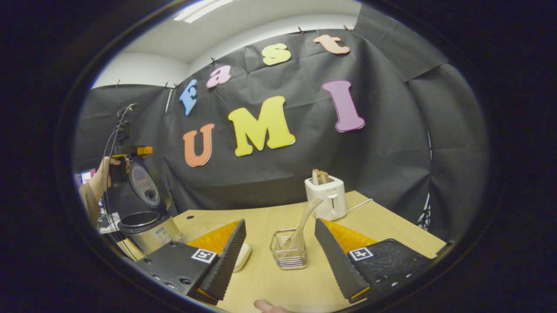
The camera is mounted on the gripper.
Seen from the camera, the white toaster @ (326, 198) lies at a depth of 45.4 cm.
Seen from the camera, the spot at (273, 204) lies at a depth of 76.9 cm.
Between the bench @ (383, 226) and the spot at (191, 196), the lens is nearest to the bench @ (383, 226).
